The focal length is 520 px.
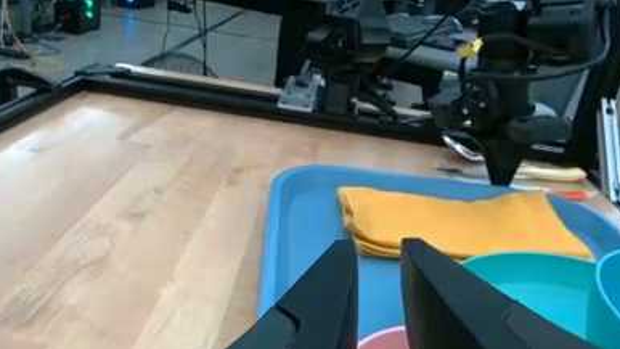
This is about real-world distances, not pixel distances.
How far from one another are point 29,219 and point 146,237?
0.311 ft

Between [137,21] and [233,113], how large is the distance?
4910mm

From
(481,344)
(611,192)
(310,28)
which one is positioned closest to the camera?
(481,344)

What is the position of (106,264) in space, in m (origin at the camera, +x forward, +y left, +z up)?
(0.389, 0.150, -0.066)

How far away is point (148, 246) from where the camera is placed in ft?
1.373

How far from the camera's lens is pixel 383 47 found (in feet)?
2.363

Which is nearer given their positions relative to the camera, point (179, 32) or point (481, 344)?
point (481, 344)

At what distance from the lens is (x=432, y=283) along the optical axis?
0.083 metres

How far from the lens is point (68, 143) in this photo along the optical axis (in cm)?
56.9

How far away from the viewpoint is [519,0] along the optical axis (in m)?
0.519

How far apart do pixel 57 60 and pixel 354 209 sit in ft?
11.915

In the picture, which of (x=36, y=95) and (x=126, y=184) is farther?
(x=36, y=95)

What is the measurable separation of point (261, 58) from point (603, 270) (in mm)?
3555

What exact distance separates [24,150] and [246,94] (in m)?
0.335

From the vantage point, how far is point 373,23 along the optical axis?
27.50 inches

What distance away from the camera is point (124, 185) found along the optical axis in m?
0.502

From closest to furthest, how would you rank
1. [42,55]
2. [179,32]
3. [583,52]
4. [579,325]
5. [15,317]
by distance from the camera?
[15,317], [579,325], [583,52], [42,55], [179,32]

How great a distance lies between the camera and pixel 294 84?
822 millimetres

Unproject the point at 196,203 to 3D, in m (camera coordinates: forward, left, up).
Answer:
(0.494, 0.106, -0.027)

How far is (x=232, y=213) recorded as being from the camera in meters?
0.487

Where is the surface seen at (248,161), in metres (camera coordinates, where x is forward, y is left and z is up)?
(0.599, 0.070, 0.015)

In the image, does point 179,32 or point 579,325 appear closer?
point 579,325

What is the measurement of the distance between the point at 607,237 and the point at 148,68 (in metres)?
0.690
